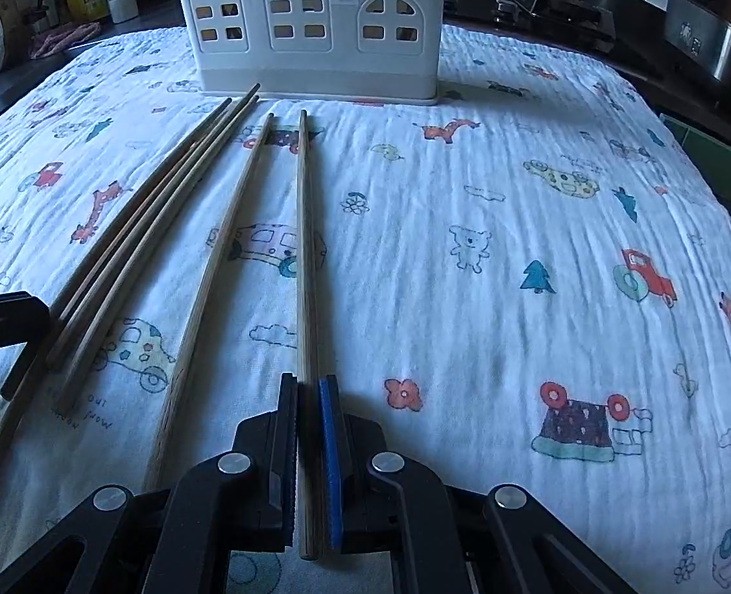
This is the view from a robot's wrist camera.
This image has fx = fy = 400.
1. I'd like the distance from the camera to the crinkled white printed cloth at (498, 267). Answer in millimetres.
167
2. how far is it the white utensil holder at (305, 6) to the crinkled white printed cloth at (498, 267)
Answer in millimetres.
203
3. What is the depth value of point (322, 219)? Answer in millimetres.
179
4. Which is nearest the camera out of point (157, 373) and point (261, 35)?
point (157, 373)
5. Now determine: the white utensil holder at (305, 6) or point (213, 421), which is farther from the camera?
white utensil holder at (305, 6)
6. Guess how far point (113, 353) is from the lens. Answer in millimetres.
131
